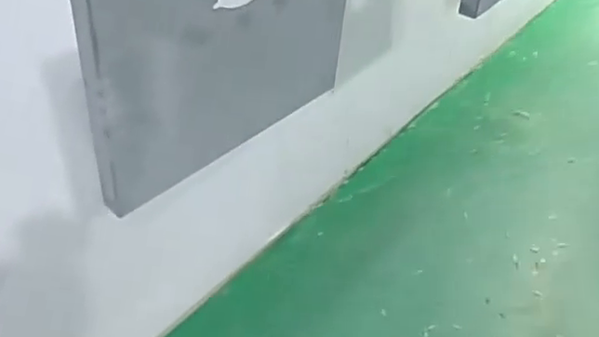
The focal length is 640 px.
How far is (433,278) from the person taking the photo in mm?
1593

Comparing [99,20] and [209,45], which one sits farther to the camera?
[209,45]

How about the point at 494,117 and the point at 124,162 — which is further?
the point at 494,117

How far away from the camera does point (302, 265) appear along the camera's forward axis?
5.202 feet

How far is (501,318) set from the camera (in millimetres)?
1457

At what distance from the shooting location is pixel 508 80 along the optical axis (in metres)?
2.356

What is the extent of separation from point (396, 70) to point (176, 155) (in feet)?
4.512

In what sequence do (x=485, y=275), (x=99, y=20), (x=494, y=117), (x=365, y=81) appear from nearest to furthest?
1. (x=99, y=20)
2. (x=485, y=275)
3. (x=365, y=81)
4. (x=494, y=117)

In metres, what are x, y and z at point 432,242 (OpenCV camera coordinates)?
(0.341, 0.184, 1.694)

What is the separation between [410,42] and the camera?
6.251ft

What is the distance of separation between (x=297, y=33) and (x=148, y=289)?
2.722ft

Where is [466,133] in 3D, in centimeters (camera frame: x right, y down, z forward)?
(53.0, -11.7, 206.4)

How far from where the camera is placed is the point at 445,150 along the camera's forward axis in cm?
198.3

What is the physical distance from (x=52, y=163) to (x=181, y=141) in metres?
0.582

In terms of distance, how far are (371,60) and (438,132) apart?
16.71 inches

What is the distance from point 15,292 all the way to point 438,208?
1098mm

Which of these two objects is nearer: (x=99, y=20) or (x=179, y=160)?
(x=99, y=20)

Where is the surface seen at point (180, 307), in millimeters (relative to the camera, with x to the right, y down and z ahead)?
(-264, 303, 1431)

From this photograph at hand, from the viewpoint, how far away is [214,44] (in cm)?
58.2

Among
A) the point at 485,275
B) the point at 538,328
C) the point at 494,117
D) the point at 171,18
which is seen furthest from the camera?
the point at 494,117

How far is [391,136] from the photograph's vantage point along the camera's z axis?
6.685 ft

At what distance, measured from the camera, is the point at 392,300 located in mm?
1519

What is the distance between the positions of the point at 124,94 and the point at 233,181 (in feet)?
3.008
